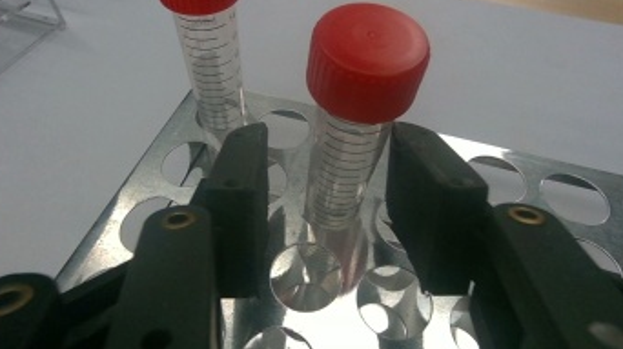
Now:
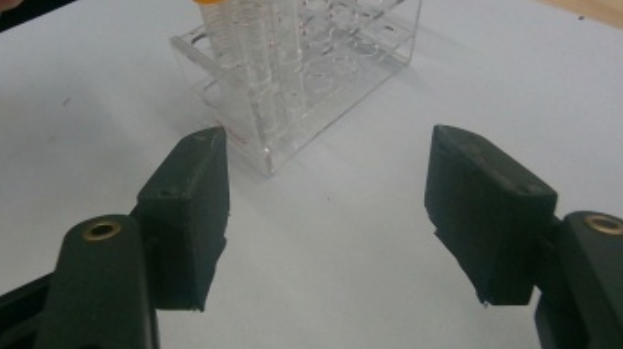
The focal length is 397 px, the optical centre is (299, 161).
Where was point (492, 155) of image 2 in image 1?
on the gripper
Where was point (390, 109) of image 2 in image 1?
[37, 73]
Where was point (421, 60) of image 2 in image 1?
[78, 19]
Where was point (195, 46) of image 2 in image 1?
out of view
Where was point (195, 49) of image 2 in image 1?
out of view
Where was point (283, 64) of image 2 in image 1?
out of view
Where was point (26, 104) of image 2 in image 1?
out of view
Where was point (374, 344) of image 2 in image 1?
out of view
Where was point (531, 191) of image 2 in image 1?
on the gripper
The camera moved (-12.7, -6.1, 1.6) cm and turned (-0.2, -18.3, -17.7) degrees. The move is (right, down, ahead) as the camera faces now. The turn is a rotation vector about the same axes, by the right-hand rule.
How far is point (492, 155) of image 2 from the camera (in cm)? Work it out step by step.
Same point in image 1: it moves with the camera, so can't triangulate
Estimated depth ≈ 8.7 cm
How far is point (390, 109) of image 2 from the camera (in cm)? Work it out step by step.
Same point in image 1: (37, 73)
Lens distortion: small
Without the rotation = (37, 73) rotated by (0.2, 18.3, 17.7) degrees = (222, 35)
Parallax in x = 222 - 390 = -168 px
Pixels from centre = 222 - 299 = -77 px
Depth = (focal length * move right - pixels from centre * move ahead) / parallax = (397 * (-12.7) - (-77) * 1.6) / (-168) = (-5041.9 - (-123.2)) / (-168) = -4918.7 / (-168) = 29.3 cm
